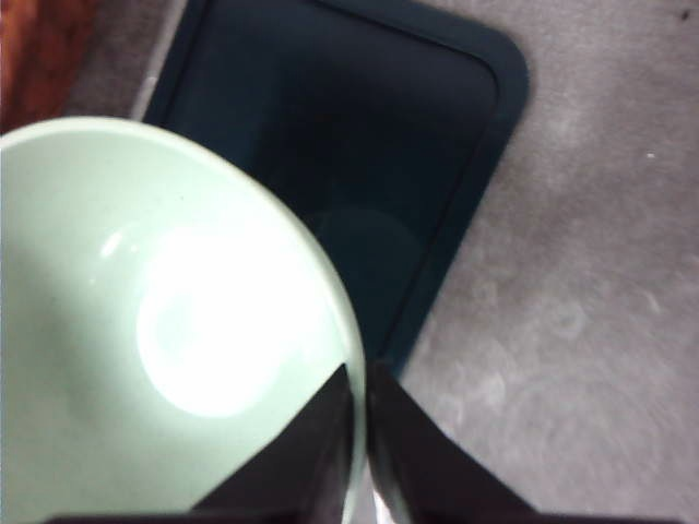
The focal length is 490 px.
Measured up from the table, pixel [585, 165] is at 0.0 cm.
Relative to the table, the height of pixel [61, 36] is 1.9 cm.
